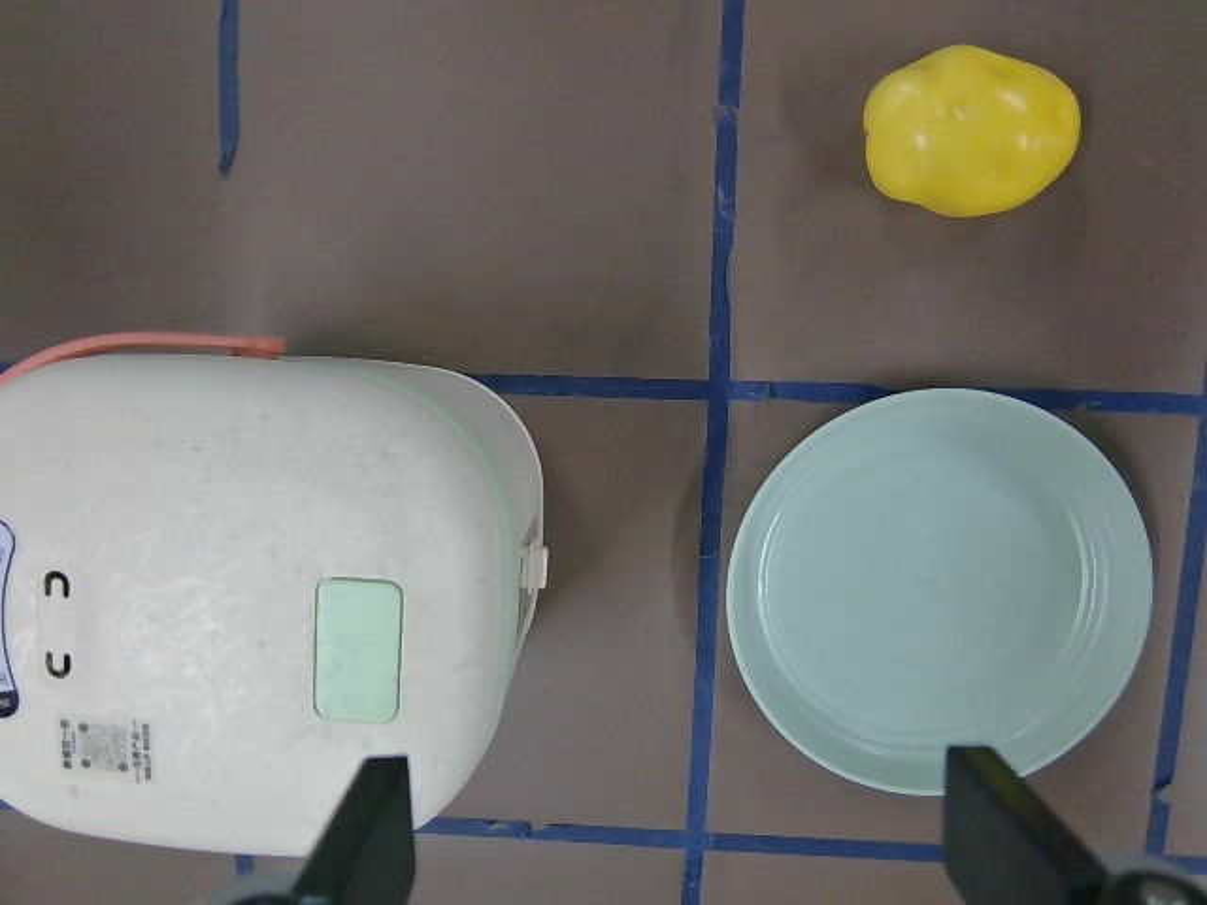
Grasp planning: width of the rice cooker button (centimeters)?
2.7 centimeters

How long is the rice cooker button at its longest point (centimeters)?
4.6 centimeters

